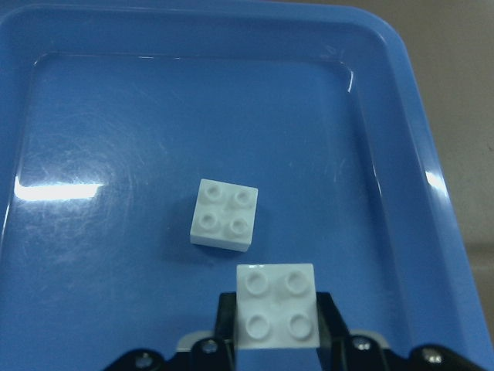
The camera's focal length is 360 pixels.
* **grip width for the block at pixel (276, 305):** 3 cm
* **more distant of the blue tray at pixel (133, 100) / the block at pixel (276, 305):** the blue tray
